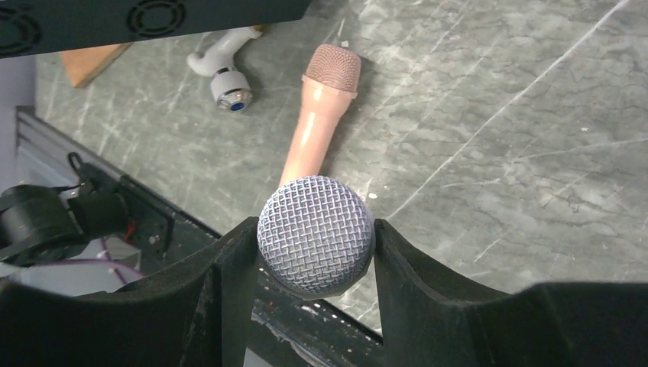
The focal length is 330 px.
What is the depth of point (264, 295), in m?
0.402
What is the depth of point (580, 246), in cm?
25.1
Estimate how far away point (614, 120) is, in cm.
22.9
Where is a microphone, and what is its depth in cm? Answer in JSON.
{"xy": [315, 240], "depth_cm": 12.6}
